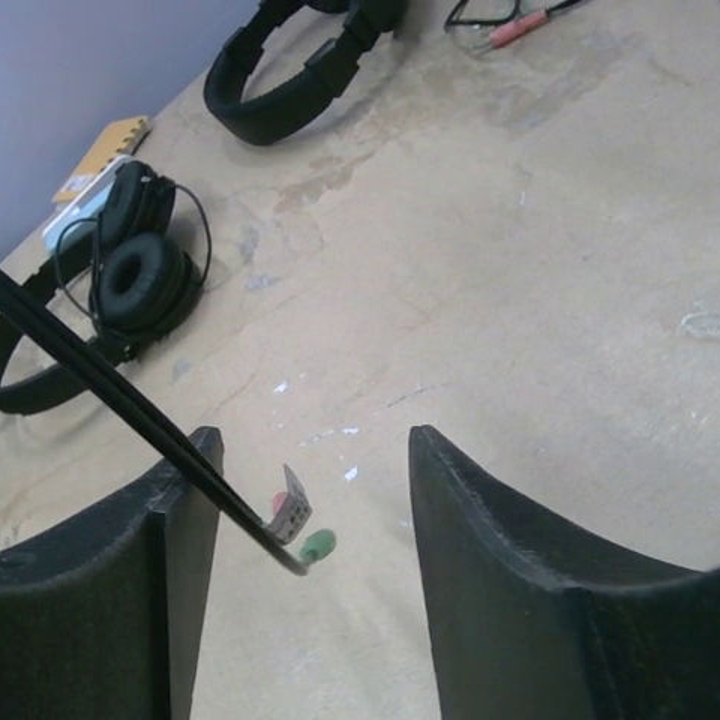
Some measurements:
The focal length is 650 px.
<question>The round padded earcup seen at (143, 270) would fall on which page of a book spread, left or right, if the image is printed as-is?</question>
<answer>Left</answer>
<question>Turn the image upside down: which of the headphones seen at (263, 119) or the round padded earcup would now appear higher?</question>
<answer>The round padded earcup</answer>
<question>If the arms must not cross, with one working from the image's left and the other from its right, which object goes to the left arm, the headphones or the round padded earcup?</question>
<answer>The round padded earcup</answer>
